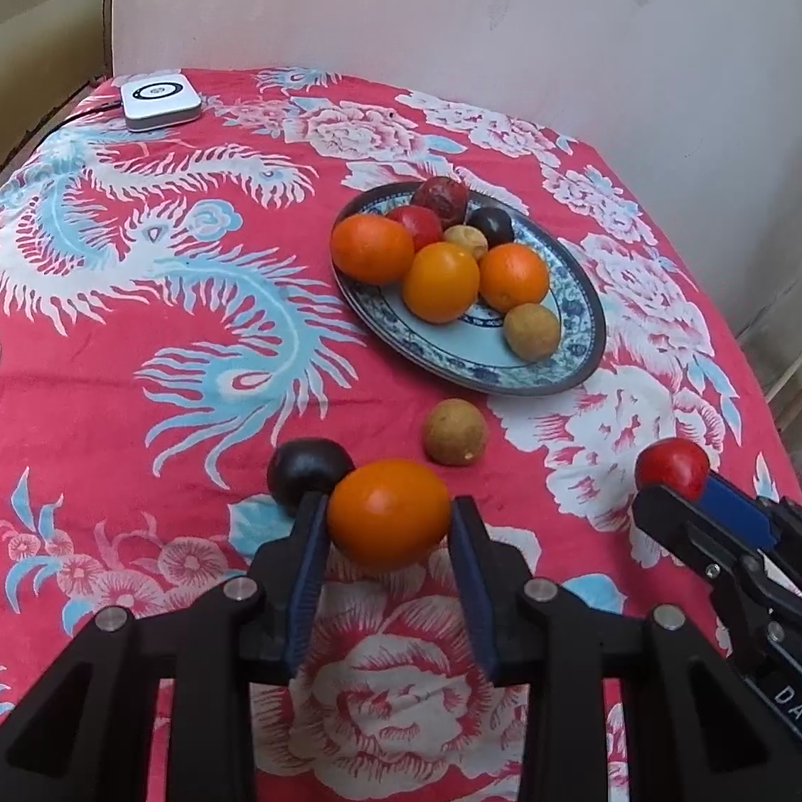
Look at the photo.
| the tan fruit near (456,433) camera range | 0.15 m |
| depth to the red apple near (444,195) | 0.20 m |
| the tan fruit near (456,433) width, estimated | 0.02 m |
